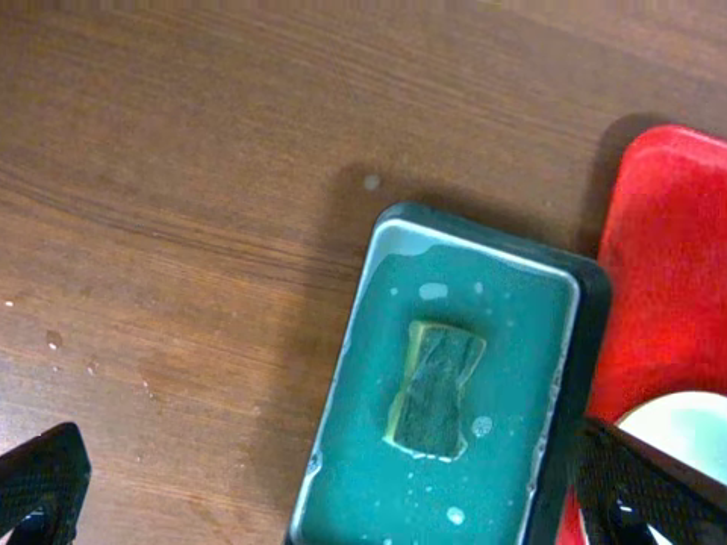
Estimate the true distance between the spot at pixel <515, 438> and the spot at pixel <480, 41>. [centimetres]
approx 32.8 cm
Which is further off, the spot at pixel <3, 135> or the spot at pixel <480, 41>?
The spot at pixel <480, 41> is further away.
Checking: how far is the spot at pixel <400, 326> from the spot at pixel <544, 371> (centimetres)?
Straight line: 12.1 cm.
